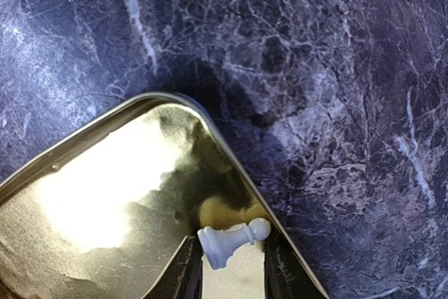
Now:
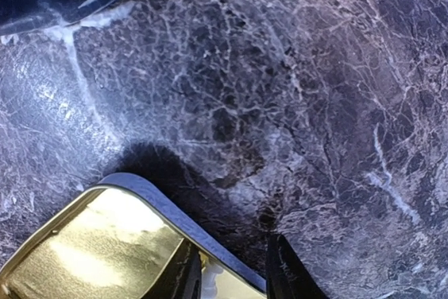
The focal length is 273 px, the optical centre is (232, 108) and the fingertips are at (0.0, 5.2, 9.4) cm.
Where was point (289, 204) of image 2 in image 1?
[322, 158]
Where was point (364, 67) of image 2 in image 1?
[405, 29]
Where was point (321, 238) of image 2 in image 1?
[345, 206]
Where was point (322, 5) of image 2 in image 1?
out of view
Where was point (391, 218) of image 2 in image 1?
[411, 195]
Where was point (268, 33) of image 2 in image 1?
out of view
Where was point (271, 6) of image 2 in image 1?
out of view
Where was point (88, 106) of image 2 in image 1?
[131, 13]
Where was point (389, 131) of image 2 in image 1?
[420, 97]
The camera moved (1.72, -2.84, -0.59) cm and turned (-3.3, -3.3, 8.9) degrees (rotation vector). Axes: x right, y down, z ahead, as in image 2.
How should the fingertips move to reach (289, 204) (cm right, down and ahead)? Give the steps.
Match in image 1: (322, 158)
Lens distortion: small
With the camera's turn undone = (322, 158) rotated by (3.3, 3.3, -8.9) degrees = (345, 127)
Disparity in y = 127 - 204 = -77 px
Pixels from centre = 127 - 108 = 19 px
Depth = (focal length * move down - pixels from centre * move ahead) / disparity = (273 * (-2.84) - 19 * (-0.59)) / (-77) = (-775.32 - (-11.21)) / (-77) = -764.11 / (-77) = 9.9 cm
Right of the camera ~ 2.2 cm
Down from the camera ~ 3.7 cm
From the fingertips = (right, down, depth) - fingertips = (2.2, 3.7, 9.9) - (0.0, 5.2, 9.4) = (2.2, -1.5, 0.5) cm
Between the fingers? maybe
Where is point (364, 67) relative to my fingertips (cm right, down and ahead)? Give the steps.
Match in image 1: (405, 29)
Lens distortion: too large to triangulate
Depth by eye ~ 8.2 cm
Right of the camera ~ 4.3 cm
Down from the camera ~ -1.4 cm
From the fingertips = (right, down, depth) - fingertips = (4.3, -1.4, 8.2) - (0.0, 5.2, 9.4) = (4.3, -6.6, -1.2) cm
Between the fingers? no
